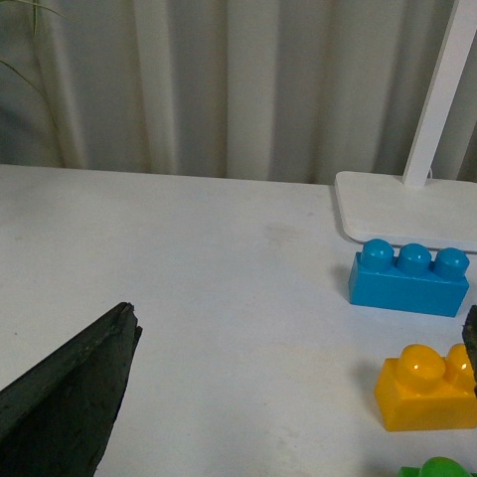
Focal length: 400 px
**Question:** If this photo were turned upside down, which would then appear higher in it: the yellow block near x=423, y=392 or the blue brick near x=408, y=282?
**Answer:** The yellow block.

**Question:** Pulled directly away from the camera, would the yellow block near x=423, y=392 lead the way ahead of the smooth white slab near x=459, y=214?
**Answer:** No.

